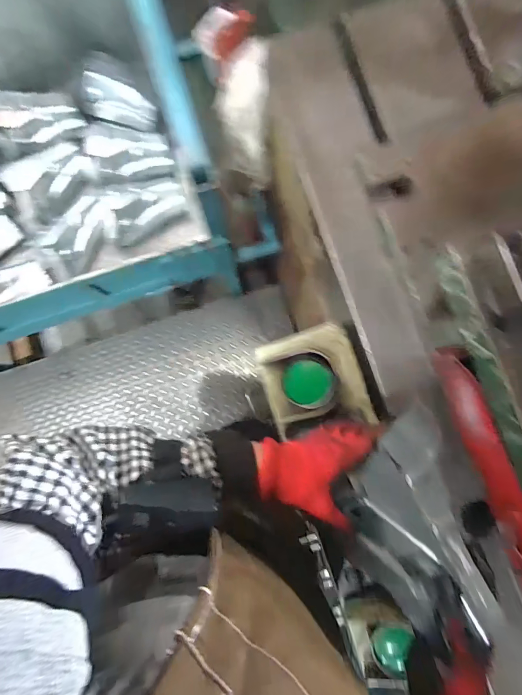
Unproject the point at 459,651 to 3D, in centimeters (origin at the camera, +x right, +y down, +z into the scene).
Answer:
(17.2, 26.4, 31.0)

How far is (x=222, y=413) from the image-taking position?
1.244 meters

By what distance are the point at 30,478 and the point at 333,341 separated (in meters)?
0.391

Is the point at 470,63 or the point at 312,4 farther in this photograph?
the point at 312,4

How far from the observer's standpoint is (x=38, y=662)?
12.2 cm

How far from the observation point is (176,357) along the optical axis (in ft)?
4.121

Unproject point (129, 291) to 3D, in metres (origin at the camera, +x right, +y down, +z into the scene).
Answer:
(-0.345, -0.146, 0.912)

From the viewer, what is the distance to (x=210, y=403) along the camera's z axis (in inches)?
49.05

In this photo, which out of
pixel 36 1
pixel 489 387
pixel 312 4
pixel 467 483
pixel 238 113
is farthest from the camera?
pixel 312 4

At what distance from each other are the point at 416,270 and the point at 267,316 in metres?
0.807

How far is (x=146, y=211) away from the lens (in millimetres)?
909

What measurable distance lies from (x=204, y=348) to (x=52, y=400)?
574mm

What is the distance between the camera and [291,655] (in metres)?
0.205

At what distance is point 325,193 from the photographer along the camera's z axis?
526 millimetres

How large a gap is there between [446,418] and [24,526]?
0.473 meters

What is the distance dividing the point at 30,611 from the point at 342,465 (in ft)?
0.841

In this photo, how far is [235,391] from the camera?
1.254 m

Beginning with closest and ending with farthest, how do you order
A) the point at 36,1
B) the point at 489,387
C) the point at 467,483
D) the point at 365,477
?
the point at 365,477, the point at 489,387, the point at 467,483, the point at 36,1

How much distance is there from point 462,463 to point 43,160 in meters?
1.159

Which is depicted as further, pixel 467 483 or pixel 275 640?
pixel 467 483

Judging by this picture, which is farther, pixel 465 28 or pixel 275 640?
pixel 465 28

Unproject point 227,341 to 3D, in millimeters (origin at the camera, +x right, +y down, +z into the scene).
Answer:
(-124, -21, 1282)

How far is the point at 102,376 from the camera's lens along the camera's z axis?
1.260 m
